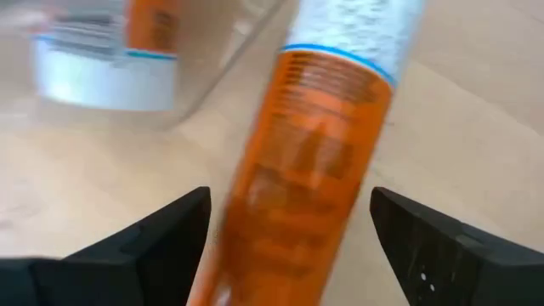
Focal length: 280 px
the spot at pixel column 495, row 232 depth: 13.2 cm
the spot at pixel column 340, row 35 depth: 8.7 cm
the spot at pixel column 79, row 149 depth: 14.6 cm
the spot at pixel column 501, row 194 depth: 13.3 cm
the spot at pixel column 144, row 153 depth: 14.4 cm
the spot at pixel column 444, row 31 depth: 13.7 cm
